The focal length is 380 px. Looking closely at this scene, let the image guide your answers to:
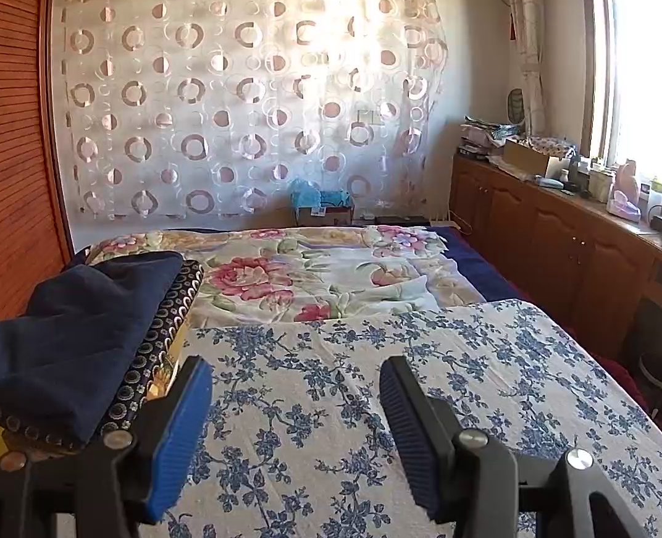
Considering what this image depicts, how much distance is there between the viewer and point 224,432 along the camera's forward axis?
1.067 ft

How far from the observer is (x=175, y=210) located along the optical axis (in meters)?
2.02

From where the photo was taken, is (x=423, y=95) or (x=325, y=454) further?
(x=423, y=95)

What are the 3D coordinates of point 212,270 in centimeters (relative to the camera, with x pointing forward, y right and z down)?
(121.2, -39.0, 0.4)

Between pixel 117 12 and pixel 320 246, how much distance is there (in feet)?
5.55

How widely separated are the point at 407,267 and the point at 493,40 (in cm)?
182.6

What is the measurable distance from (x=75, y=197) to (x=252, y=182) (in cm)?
108.0

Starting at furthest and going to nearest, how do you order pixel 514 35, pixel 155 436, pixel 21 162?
pixel 514 35
pixel 21 162
pixel 155 436

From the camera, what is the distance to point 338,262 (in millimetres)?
1308

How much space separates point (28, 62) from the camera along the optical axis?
715mm

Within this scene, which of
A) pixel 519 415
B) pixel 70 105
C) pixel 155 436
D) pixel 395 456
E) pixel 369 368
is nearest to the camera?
pixel 155 436

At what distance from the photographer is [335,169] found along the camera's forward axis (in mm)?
2149

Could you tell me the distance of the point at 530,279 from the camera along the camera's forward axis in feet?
5.61

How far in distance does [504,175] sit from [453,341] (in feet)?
5.45

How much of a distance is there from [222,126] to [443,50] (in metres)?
1.39

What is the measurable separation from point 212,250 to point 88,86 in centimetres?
130.4

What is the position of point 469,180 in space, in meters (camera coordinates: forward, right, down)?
(2.172, 0.853, -0.539)

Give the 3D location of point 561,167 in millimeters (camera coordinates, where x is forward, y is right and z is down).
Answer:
(1623, 1185, -506)

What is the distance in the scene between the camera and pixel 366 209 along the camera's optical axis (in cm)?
225.4

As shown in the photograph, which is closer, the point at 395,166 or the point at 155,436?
the point at 155,436

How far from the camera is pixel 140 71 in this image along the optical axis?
5.366 feet

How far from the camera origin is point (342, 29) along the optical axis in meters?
1.79

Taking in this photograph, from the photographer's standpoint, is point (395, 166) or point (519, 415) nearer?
point (519, 415)
